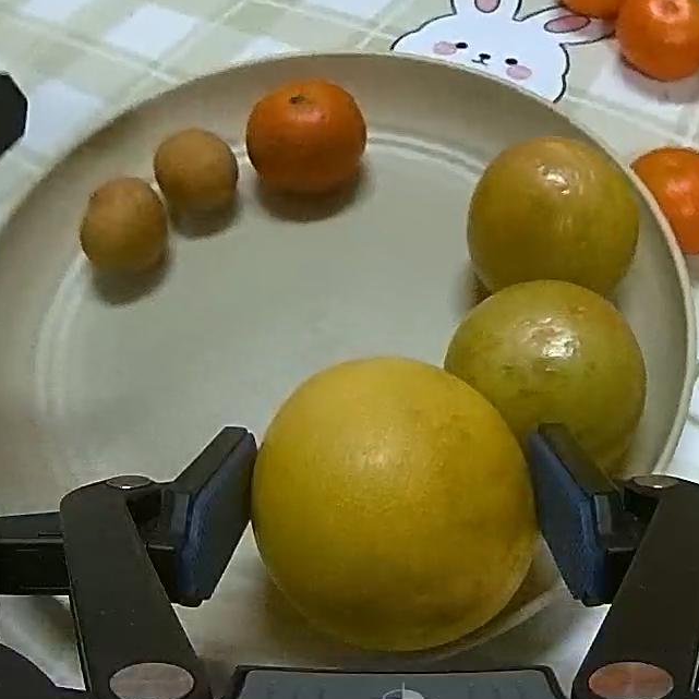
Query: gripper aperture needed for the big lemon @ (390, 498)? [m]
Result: 0.045 meters
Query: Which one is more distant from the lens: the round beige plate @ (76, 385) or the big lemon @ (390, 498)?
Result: the round beige plate
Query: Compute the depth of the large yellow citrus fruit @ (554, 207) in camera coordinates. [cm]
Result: 20.2 centimeters
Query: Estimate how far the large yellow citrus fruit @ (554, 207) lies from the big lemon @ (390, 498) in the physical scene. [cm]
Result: 10.5 centimeters
